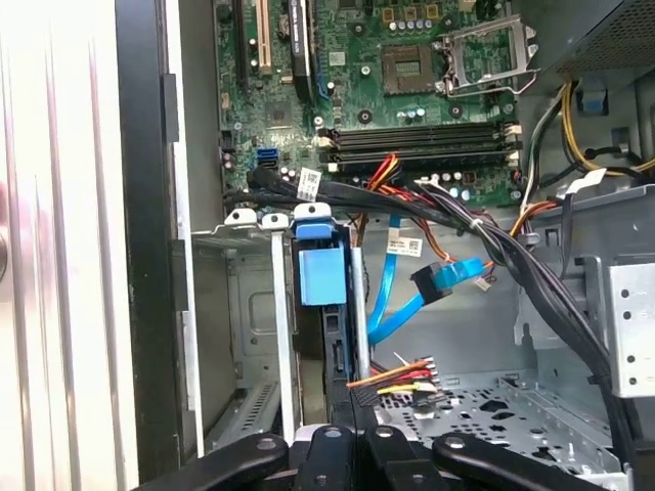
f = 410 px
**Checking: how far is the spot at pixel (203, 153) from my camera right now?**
The camera sees the spot at pixel (203, 153) at a depth of 0.277 meters.

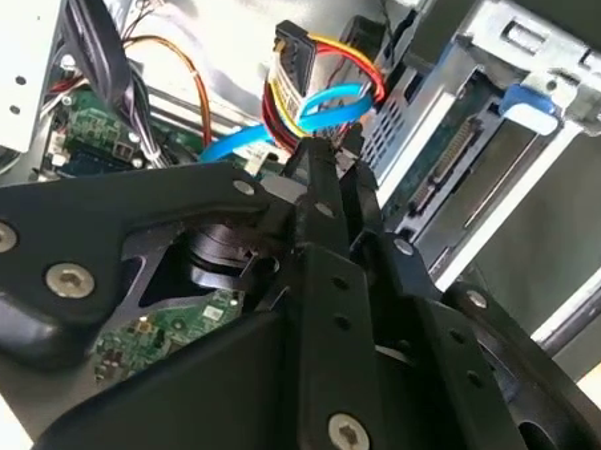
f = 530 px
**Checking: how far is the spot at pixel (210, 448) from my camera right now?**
The camera sees the spot at pixel (210, 448) at a depth of 0.062 meters.

